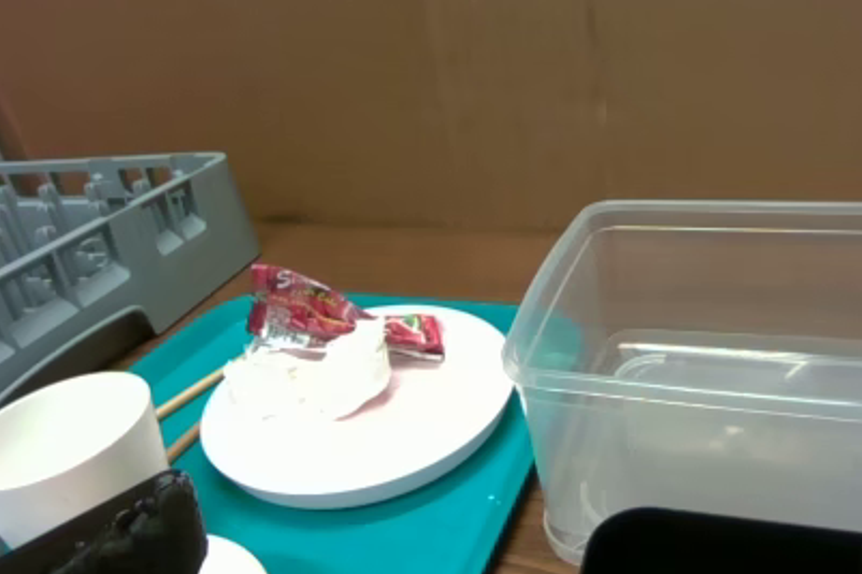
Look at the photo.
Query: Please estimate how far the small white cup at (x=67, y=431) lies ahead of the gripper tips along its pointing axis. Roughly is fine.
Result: 7 inches
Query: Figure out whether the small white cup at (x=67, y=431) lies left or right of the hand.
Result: left
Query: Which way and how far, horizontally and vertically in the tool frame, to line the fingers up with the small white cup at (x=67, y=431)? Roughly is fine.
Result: left by 8 inches, down by 5 inches
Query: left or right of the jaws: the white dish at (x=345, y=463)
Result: left
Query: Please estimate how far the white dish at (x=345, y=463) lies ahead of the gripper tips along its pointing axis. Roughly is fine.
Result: 9 inches
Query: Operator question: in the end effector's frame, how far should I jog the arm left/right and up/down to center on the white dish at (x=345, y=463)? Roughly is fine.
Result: left by 4 inches, down by 8 inches
